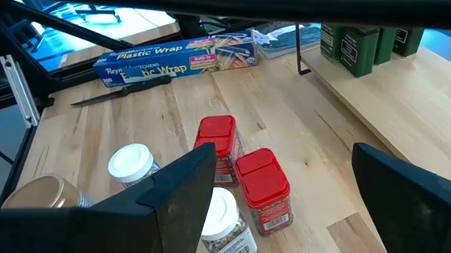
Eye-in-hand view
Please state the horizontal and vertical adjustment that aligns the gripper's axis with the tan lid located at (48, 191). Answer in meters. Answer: To center the tan lid located at (48, 191) on the tool axis, the gripper moves 0.226 m left and 0.115 m down.
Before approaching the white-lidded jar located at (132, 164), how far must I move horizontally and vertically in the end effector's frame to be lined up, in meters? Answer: The gripper should go 0.149 m left and 0.098 m down.
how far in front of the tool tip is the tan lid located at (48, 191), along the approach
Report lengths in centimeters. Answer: 12.1 cm more.
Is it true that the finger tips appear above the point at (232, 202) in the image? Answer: Yes.
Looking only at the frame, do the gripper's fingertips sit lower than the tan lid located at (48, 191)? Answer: No.
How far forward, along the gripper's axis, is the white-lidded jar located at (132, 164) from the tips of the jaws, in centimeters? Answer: 14.5 cm.
